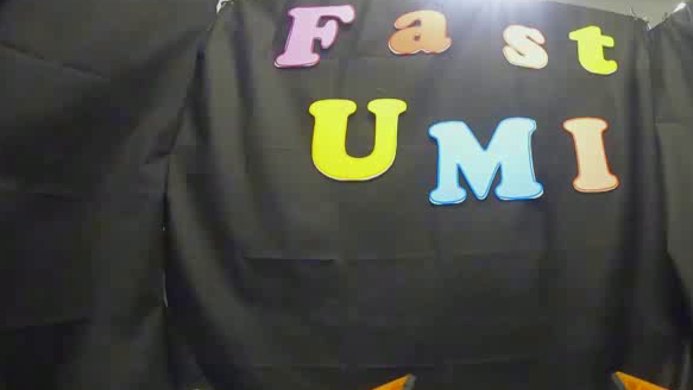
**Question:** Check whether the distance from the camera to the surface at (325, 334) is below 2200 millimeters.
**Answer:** yes

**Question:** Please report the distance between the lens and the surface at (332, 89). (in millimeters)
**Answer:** The surface at (332, 89) sits about 1356 millimeters away.

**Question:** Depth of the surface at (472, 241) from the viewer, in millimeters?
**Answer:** Somewhere near 1145 millimeters.

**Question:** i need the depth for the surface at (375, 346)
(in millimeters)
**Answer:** That's 1122 millimeters.

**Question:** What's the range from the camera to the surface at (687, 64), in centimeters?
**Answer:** It's 92.1 centimeters away.

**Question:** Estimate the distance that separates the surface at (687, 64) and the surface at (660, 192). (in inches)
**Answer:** Roughly 22.8 inches in a straight line.

